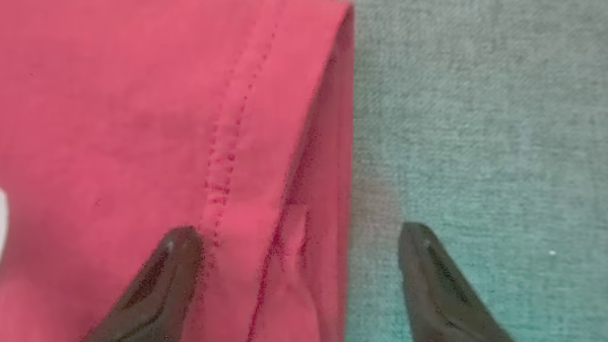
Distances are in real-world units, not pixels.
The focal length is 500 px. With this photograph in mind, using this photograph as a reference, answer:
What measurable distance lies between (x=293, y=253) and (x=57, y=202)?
5.2cm

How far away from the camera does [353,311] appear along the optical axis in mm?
109

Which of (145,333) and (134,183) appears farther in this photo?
(134,183)

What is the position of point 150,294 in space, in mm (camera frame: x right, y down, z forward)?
(-25, 21, 81)

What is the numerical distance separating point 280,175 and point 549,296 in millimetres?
67

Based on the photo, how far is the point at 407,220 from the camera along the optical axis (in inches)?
4.43

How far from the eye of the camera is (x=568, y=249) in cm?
11.3

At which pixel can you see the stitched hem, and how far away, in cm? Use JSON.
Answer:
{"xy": [247, 129], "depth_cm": 10.0}

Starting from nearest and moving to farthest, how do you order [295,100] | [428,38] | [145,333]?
[145,333], [295,100], [428,38]

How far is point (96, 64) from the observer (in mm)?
108

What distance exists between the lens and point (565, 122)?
118 mm

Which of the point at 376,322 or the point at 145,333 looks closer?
the point at 145,333

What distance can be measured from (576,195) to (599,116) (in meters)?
0.020

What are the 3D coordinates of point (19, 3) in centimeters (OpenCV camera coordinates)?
(-6.3, -3.7, 11.0)

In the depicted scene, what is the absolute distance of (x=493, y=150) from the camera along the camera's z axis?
116mm

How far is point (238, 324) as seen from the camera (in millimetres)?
99

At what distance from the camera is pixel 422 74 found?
0.118 metres

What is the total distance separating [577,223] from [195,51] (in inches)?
3.65
